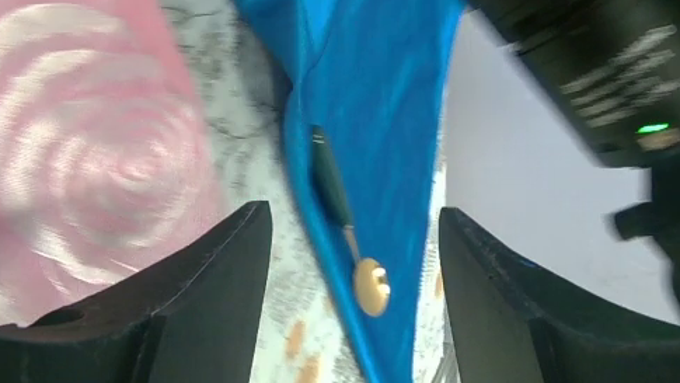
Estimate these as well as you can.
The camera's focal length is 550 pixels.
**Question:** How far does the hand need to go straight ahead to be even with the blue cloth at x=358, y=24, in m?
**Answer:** About 0.215 m.

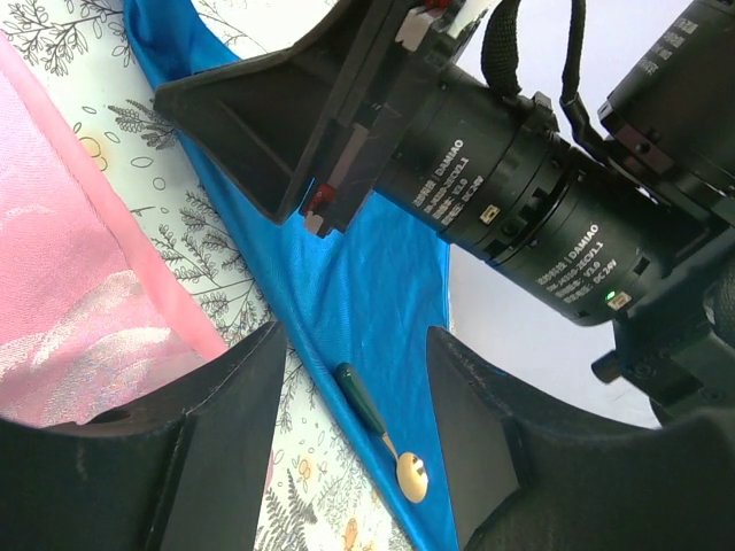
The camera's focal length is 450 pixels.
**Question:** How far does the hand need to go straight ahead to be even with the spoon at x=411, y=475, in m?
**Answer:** About 0.034 m.

